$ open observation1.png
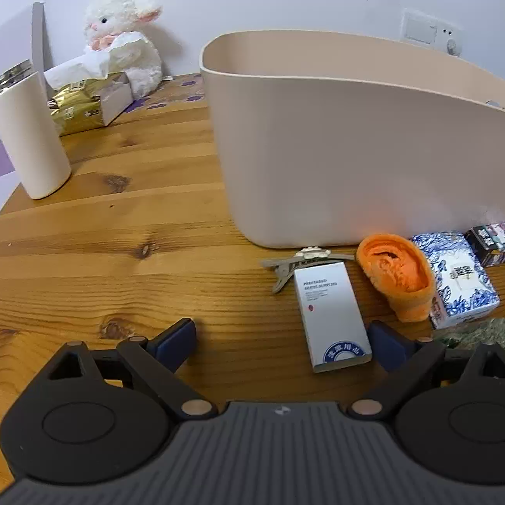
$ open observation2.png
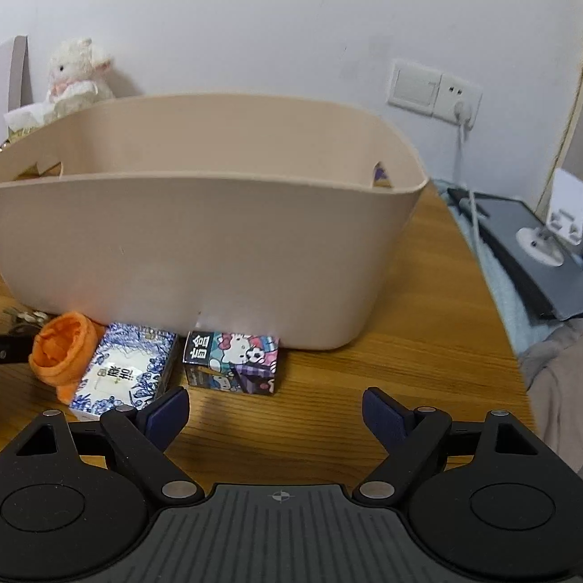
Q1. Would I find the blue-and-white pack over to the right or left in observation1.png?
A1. Right.

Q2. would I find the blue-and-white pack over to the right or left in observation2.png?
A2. Left.

